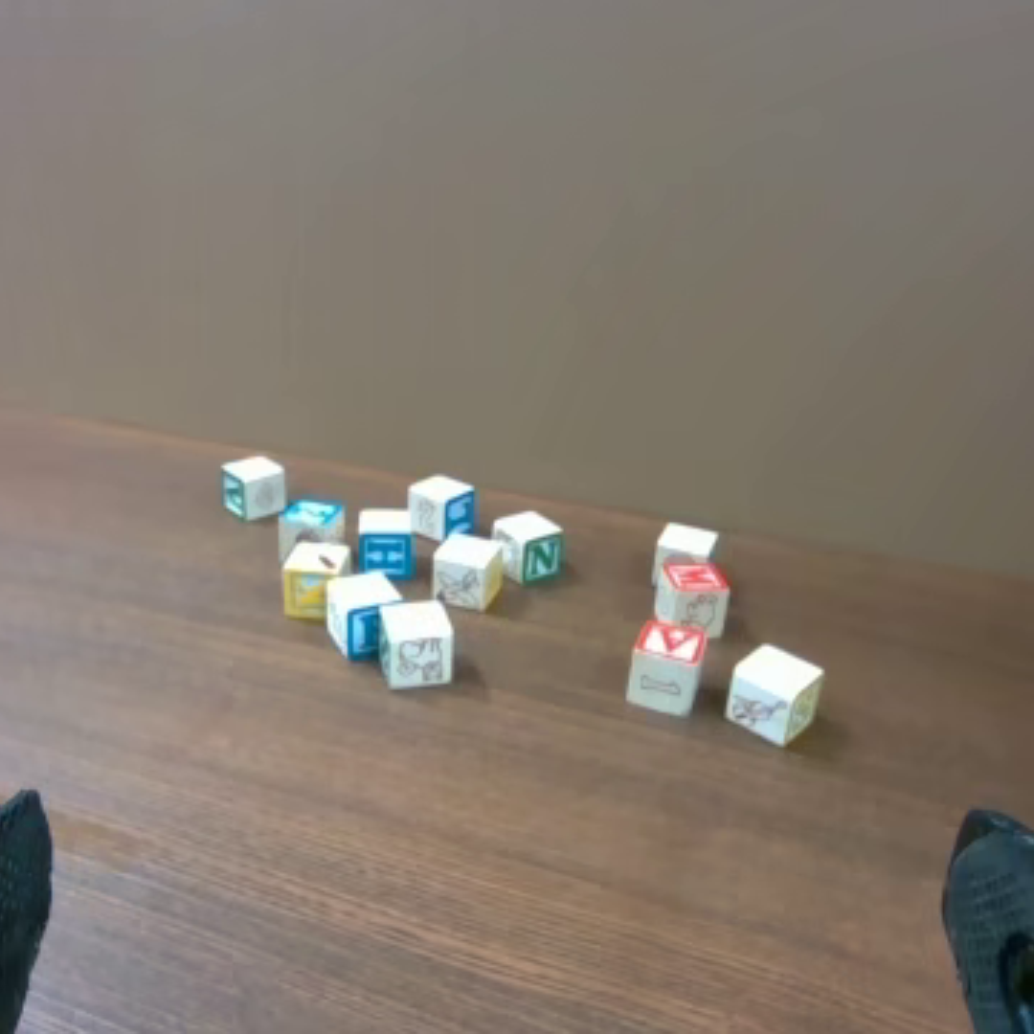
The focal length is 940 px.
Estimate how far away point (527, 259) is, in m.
0.59
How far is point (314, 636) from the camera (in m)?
0.48
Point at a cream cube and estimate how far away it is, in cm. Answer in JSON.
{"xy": [774, 699], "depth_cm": 41.5}
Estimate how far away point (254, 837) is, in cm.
35.3
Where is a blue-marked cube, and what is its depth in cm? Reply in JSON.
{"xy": [366, 593], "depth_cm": 46.5}
